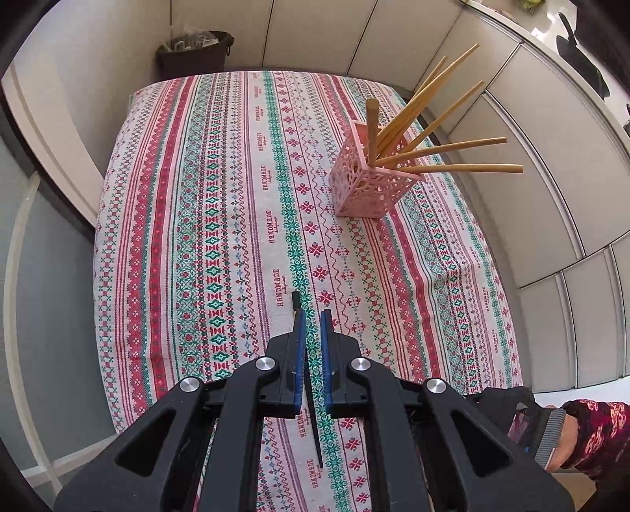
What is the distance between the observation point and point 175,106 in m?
0.309

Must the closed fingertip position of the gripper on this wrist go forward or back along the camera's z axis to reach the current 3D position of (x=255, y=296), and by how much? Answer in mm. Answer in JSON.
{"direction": "forward", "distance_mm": 112}

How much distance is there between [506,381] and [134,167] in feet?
2.138

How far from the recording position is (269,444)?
0.185 m

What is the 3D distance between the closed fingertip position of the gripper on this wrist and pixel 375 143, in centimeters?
12.5

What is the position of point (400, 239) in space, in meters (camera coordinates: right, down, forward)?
(0.115, -0.024, 0.314)

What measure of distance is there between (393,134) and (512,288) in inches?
33.01

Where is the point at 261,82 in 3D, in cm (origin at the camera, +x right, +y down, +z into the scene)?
(-10.3, -33.6, 37.1)

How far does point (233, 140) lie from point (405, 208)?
271mm

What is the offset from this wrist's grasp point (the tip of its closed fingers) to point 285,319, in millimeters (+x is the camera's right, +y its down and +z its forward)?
(-30, 28, 110)

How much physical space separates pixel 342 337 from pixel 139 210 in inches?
11.20

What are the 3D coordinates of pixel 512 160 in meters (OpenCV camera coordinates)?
(0.713, -0.350, 0.605)

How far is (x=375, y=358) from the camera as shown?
0.246 m

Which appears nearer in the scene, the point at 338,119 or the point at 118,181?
the point at 118,181

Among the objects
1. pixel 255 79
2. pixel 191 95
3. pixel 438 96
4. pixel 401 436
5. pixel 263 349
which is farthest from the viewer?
pixel 438 96

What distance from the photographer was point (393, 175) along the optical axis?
0.732 ft

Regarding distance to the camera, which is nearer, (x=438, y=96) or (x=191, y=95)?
(x=191, y=95)

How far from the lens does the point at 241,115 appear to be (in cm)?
32.7

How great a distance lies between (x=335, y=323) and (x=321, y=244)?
0.093 metres

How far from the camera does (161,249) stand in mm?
230

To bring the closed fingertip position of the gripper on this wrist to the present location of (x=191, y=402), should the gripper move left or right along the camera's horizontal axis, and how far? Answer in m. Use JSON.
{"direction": "left", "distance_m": 0.036}

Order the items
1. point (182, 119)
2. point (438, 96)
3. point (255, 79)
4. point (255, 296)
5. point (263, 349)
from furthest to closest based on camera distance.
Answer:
point (438, 96) → point (255, 79) → point (182, 119) → point (255, 296) → point (263, 349)

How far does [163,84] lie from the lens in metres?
0.324

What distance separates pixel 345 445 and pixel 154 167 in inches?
16.14

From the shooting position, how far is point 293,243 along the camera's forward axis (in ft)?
0.902

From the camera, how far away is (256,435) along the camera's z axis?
51 mm

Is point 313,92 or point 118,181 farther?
point 313,92
